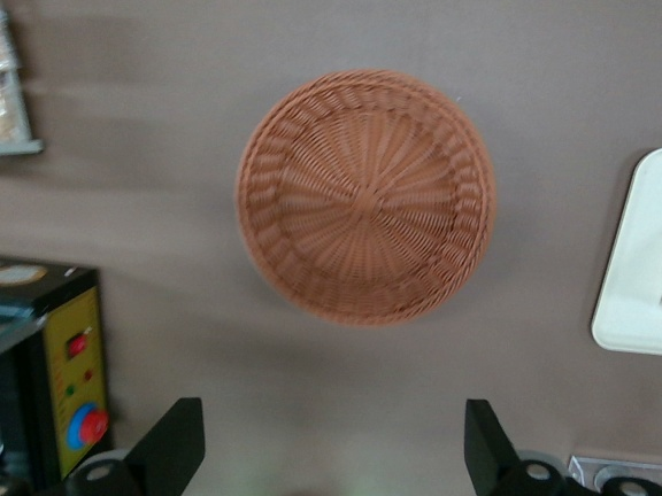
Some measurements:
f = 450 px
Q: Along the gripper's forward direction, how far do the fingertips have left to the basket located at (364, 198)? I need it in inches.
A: Around 15.8in to go.
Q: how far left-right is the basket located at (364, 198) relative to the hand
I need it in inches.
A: From here, 0.3in right.
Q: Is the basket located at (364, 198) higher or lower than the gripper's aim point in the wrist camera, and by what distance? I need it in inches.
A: About 2.6in up.
